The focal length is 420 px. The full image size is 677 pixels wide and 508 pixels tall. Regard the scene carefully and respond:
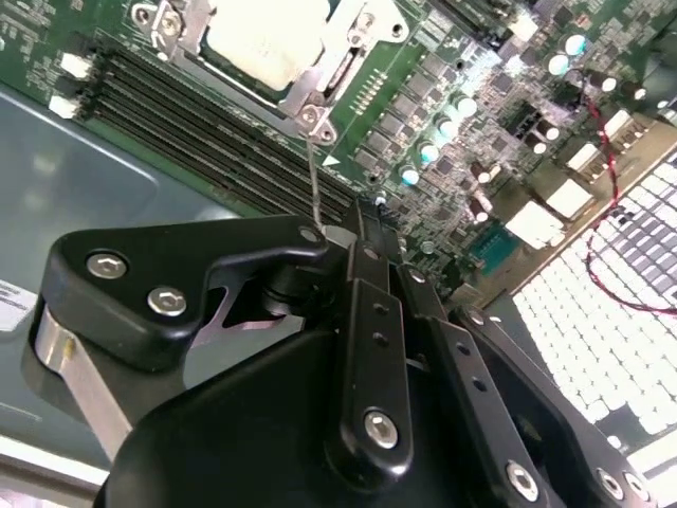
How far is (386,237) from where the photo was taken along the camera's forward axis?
14.1cm

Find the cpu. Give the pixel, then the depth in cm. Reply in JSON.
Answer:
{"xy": [259, 36], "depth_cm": 17.5}

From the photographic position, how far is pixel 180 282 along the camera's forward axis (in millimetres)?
77

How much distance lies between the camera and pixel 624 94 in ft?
0.611

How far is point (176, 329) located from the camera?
0.224 feet

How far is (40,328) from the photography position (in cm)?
7.5

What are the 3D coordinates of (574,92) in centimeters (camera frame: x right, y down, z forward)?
(10.5, -7.0, 18.3)

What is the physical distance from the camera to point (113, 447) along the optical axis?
6.6 centimetres

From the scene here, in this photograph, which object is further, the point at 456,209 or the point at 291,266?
the point at 456,209

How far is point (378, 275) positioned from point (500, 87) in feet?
0.434

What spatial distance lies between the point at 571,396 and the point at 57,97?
0.244 metres

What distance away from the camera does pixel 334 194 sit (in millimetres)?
220

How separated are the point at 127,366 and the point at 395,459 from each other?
0.046m

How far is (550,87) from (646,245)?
82 mm

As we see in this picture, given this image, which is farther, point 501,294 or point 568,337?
point 501,294

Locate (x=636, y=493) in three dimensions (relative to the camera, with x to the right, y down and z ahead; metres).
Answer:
(0.056, 0.045, 0.077)

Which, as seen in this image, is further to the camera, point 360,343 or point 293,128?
point 293,128

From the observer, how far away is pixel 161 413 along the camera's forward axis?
2.29 inches

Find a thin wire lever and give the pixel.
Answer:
(315, 180)
